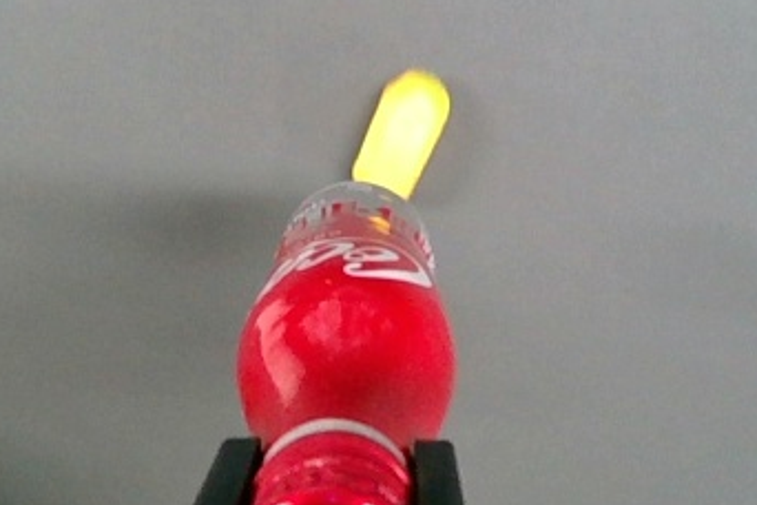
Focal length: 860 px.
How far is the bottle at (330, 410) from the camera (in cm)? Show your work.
True size ≈ 4.2 cm
Endpoints: (244, 410), (446, 410)
Size in pixels = 446 - 244 = 202 px
Distance = focal length * true size / size in pixels = 860 * 4.2 / 202 = 17.9 cm
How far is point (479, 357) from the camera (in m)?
0.574
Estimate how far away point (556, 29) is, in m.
0.519
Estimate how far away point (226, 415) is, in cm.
59.1
